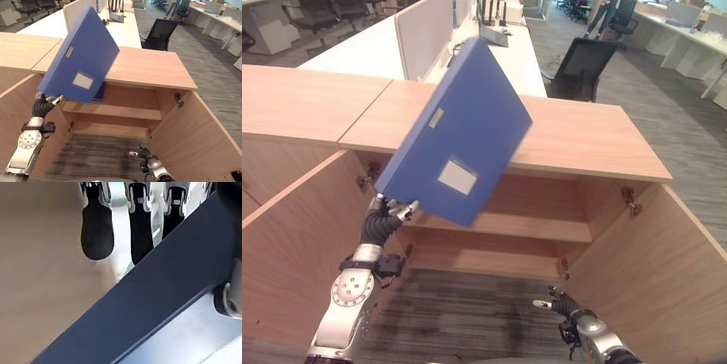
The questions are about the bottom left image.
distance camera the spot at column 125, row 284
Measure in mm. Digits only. 124
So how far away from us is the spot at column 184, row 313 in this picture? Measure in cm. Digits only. 10.1
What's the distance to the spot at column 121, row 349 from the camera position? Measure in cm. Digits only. 11.5
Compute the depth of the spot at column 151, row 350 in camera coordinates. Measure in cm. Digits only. 11.7
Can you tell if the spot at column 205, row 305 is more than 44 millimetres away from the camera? Yes
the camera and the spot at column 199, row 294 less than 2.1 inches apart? No
